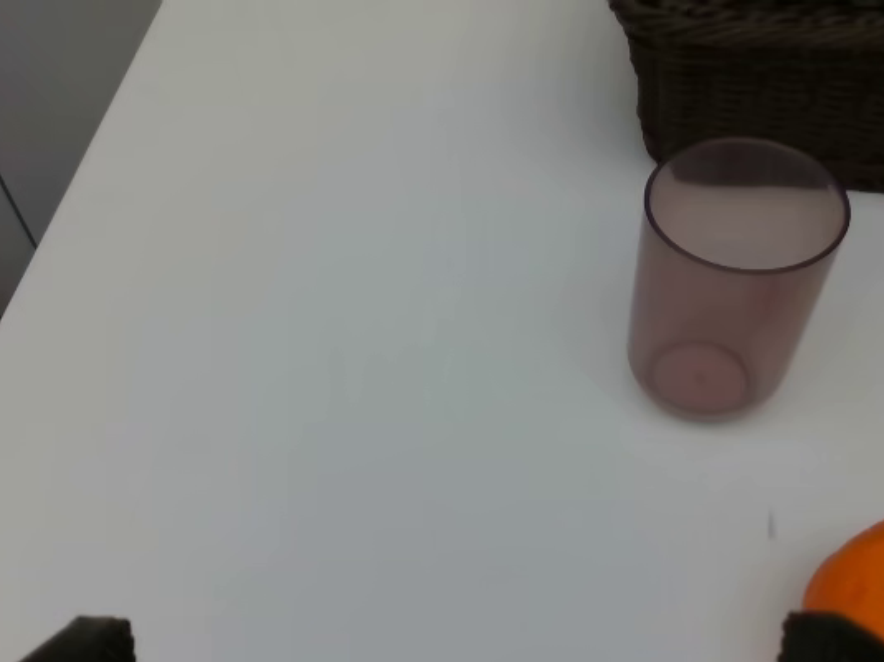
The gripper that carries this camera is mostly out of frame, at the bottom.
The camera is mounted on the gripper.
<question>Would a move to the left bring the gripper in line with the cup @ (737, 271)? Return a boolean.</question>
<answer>false</answer>
